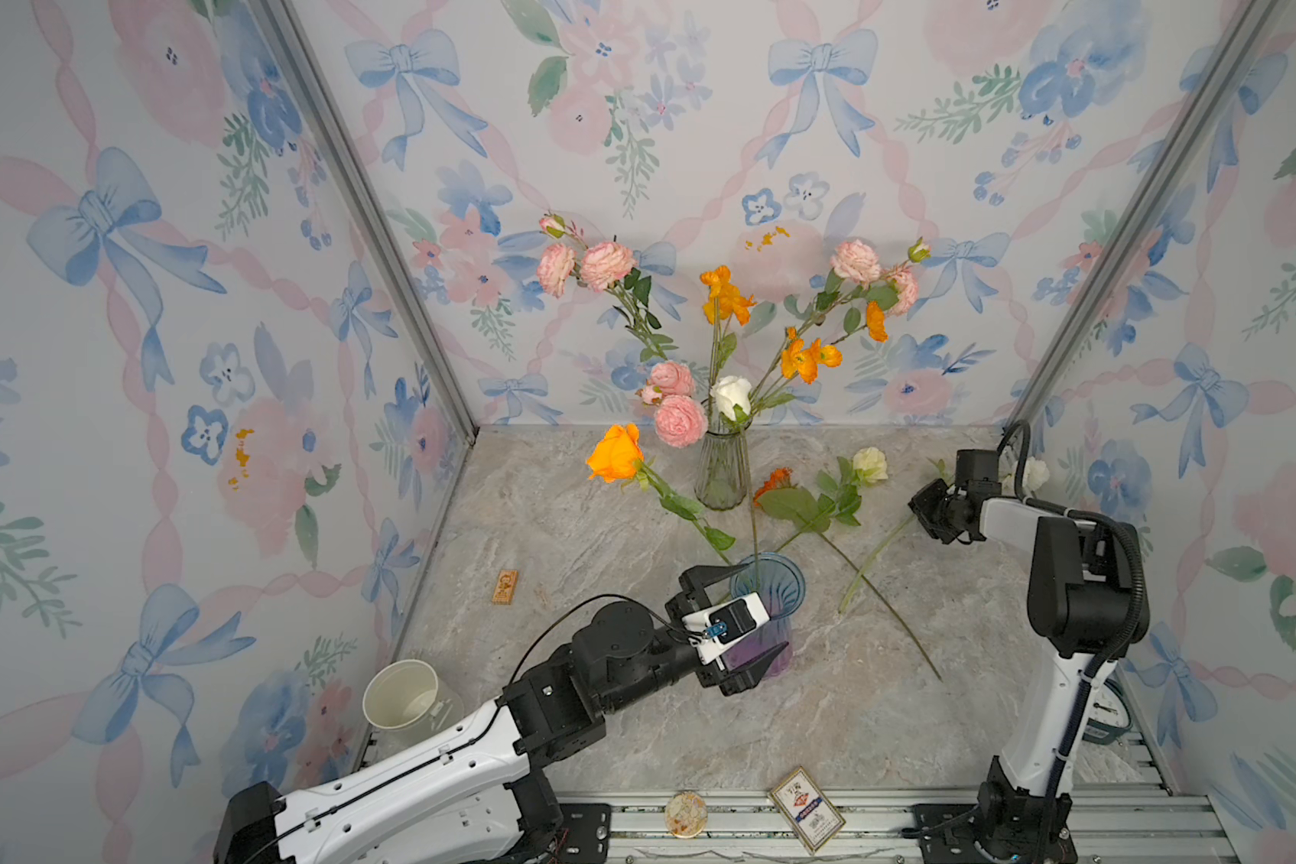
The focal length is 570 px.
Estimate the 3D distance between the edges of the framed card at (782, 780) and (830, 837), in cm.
8.9
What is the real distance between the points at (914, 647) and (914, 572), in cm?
14.3
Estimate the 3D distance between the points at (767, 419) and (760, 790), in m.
0.74
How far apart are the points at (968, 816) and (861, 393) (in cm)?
77.9
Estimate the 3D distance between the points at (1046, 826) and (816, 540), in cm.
53.5
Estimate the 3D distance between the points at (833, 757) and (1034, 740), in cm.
28.5
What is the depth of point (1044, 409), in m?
1.18
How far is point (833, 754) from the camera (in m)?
0.83
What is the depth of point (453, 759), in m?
0.48
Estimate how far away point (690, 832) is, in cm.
76.0
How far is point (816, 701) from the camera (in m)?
0.88
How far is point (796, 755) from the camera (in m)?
0.83
